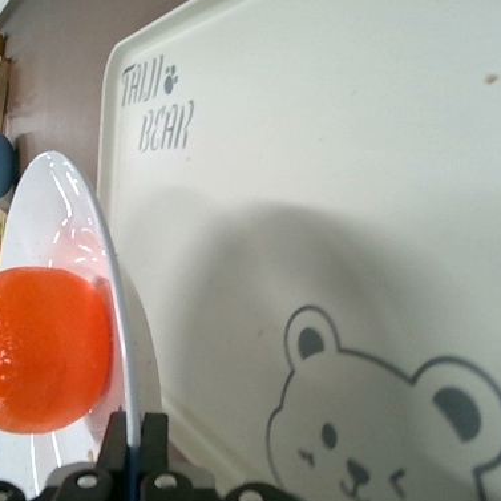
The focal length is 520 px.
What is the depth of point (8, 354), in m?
0.192
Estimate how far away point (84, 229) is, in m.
0.228
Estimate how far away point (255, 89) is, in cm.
24.8
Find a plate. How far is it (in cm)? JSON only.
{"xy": [56, 229], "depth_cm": 25.4}
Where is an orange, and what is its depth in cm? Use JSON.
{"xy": [35, 322], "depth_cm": 19.6}
